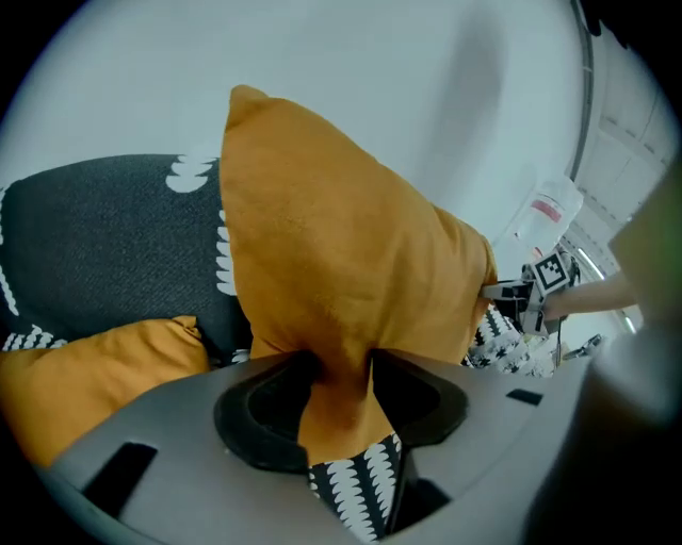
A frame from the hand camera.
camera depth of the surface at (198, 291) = 16.6 centimetres.
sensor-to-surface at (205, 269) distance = 16.0 centimetres.
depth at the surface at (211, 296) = 17.7 centimetres.
